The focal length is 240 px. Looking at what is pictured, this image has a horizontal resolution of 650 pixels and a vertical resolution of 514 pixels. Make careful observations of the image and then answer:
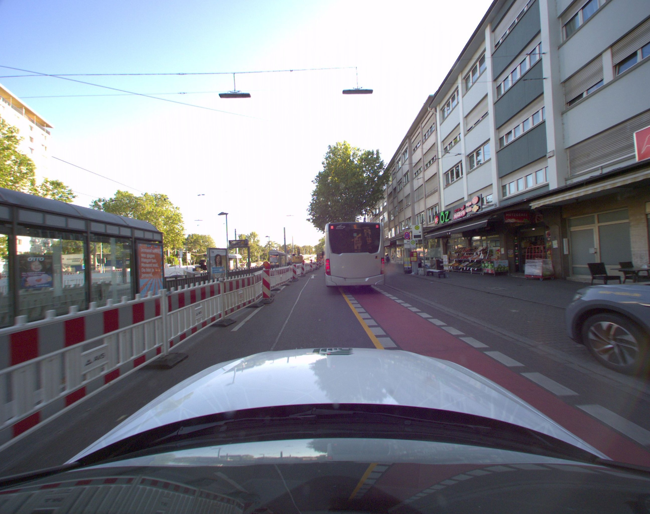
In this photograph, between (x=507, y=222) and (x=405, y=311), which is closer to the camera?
(x=405, y=311)

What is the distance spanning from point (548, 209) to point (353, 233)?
910cm

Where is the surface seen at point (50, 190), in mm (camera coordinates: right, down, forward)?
(-33555, -7705, 29251)

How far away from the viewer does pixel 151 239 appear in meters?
7.87

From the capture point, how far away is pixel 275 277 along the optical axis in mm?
12278

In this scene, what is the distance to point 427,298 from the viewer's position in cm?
873

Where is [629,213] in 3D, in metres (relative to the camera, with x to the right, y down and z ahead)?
(10.08, -1.38, 8.18)

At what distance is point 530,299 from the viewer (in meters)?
7.28

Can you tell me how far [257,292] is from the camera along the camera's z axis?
27.6 ft

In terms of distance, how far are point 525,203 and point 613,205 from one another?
2467mm

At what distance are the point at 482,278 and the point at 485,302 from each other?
626 cm

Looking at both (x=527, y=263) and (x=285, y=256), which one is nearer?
(x=527, y=263)

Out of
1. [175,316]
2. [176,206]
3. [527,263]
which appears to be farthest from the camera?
[176,206]

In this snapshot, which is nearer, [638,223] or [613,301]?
[613,301]

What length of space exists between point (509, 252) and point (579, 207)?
4.37 metres

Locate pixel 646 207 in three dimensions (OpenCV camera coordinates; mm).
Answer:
(10070, -1513, 7728)

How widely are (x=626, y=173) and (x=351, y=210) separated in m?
26.7

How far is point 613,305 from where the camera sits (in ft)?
9.97

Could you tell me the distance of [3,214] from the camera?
13.4 ft

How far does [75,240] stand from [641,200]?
17393 mm

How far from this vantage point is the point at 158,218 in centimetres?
4827

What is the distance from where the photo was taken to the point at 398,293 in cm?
1044

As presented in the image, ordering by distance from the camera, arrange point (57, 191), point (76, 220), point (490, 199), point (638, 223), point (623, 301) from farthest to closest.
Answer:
point (57, 191) > point (490, 199) > point (638, 223) > point (76, 220) > point (623, 301)
